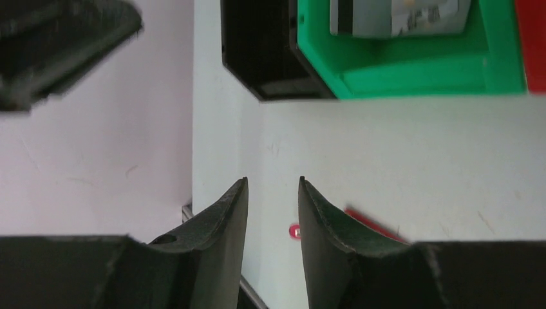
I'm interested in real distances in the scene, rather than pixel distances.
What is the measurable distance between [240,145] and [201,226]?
36.1 cm

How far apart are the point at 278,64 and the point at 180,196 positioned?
0.493m

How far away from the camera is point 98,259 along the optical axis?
31 mm

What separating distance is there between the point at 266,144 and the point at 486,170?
25.3cm

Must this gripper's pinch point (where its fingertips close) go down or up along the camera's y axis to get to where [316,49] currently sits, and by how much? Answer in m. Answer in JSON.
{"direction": "up", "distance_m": 0.092}

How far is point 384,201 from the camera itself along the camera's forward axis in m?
0.246

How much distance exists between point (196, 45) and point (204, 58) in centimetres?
4.4

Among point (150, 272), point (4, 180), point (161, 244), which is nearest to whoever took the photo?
point (150, 272)

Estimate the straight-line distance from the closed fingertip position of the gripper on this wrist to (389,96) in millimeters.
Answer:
112

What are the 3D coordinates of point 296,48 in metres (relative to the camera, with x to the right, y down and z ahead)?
(0.016, -0.078, 0.203)

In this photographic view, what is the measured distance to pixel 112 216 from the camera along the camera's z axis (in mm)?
612

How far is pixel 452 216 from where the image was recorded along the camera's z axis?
7.95 inches

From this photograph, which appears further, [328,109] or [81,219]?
[81,219]

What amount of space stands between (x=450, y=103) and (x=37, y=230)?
70.1cm

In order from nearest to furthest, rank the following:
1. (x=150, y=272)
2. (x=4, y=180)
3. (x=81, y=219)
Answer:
(x=150, y=272)
(x=4, y=180)
(x=81, y=219)

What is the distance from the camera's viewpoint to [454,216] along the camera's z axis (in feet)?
0.659

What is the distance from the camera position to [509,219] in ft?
0.573

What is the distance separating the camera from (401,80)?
0.596 ft

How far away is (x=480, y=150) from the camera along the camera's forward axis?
0.183 metres

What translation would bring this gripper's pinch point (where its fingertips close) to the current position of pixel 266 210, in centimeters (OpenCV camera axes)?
(-1.2, 6.5, 25.3)

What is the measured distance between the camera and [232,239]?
0.088 metres

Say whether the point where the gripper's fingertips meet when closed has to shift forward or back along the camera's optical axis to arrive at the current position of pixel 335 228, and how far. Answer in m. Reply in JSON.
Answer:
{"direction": "back", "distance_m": 0.067}

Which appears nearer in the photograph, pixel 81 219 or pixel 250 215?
pixel 250 215

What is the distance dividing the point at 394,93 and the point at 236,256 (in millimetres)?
156

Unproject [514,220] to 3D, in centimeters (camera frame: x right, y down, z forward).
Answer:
(15.1, 4.2, 17.3)

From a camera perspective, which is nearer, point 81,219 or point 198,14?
point 198,14

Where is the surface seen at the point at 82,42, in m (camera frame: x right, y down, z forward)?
(-0.106, -0.062, 0.151)
